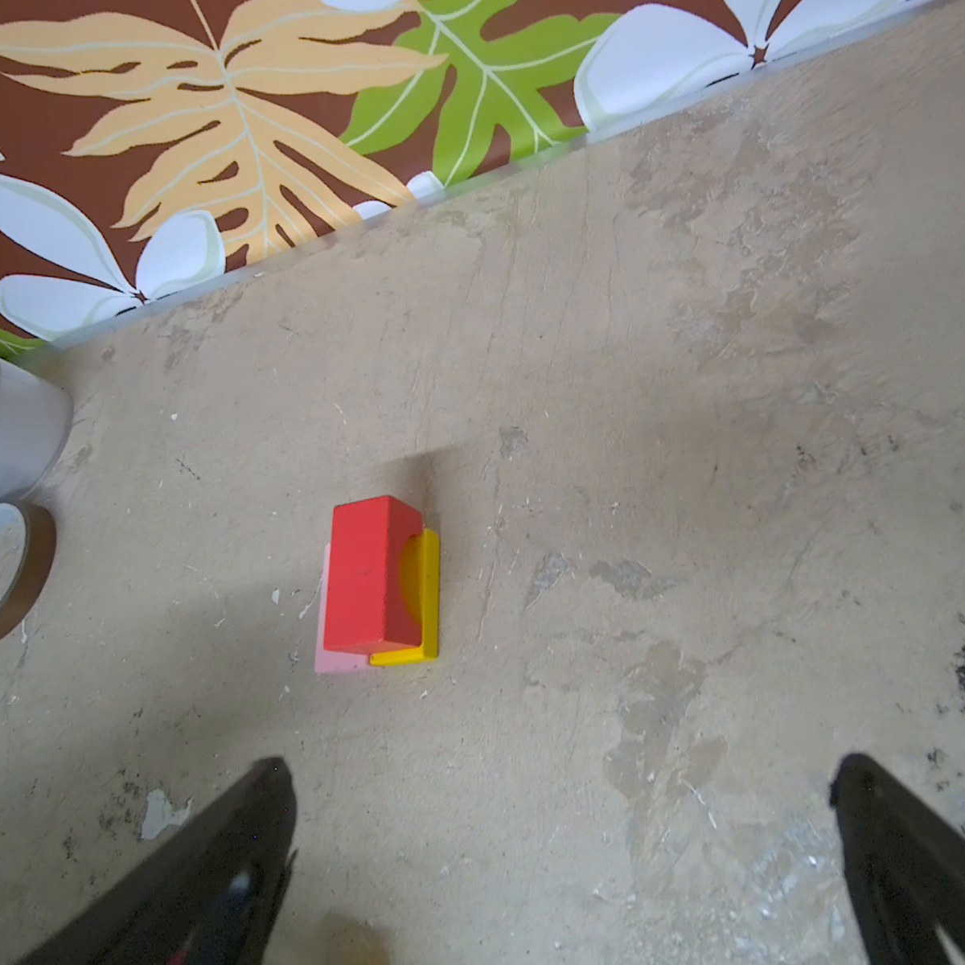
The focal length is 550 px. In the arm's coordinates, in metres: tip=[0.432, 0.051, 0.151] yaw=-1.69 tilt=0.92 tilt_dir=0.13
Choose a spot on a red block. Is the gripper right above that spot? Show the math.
Red block: pixel (366, 576)
Going straight down, the gripper lands at: (660, 758)
Offset right in the image ~ -0.115 m
Offset up in the image ~ 0.066 m
Image right, in the arm's axes = (cos(yaw), sin(yaw)) = (cos(-1.69), sin(-1.69)) = (-0.119, -0.993)
Image up, in the arm's axes = (-sin(yaw), cos(yaw)) = (0.993, -0.119)
Move = offset right * image right + offset up * image up = -0.115 * (-0.119, -0.993) + 0.066 * (0.993, -0.119) = (0.079, 0.106) m
New position = tip + move = (0.432, 0.051) + (0.079, 0.106) = (0.511, 0.157) m
Length of the move = sqrt(0.079**2 + 0.106**2) = 0.132 m
Lined up (within 0.02 m)? 0.132 >= 0.02, so no
